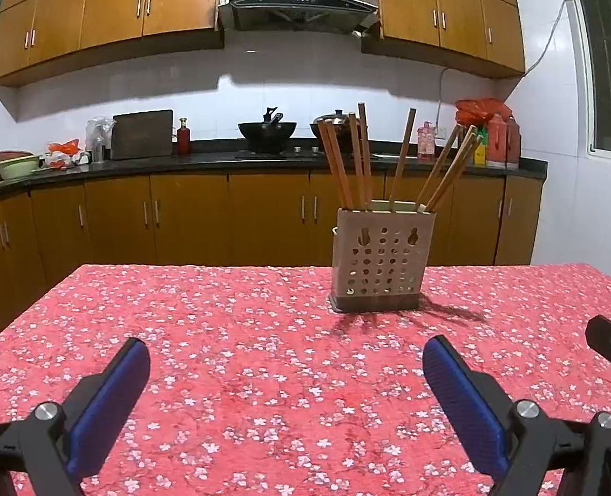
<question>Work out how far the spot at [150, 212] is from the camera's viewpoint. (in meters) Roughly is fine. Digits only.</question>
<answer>1.5</answer>
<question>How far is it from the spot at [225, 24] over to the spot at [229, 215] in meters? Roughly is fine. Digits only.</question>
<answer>1.2</answer>
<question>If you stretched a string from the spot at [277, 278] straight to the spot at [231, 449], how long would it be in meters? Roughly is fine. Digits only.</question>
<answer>0.3</answer>
